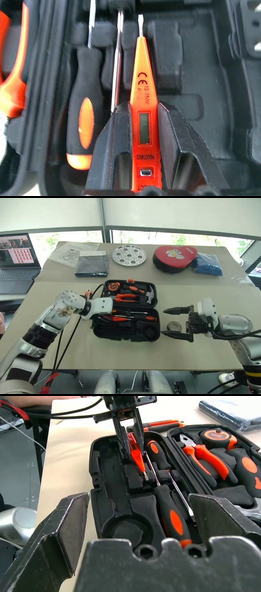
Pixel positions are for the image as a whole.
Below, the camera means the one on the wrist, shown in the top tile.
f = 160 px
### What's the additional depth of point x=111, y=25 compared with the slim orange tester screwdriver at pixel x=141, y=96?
It's 2.4 cm deeper.

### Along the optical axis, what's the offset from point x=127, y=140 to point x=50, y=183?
The gap is 3.6 cm.

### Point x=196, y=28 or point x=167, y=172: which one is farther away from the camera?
Point x=196, y=28 is the farther one.

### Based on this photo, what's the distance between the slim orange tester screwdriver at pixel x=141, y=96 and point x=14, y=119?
Around 9.2 cm.

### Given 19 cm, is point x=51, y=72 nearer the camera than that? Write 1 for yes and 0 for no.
1

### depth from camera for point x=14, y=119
Roughly 11.3 cm.

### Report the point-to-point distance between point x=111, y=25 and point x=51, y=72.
Approximately 5.5 cm.

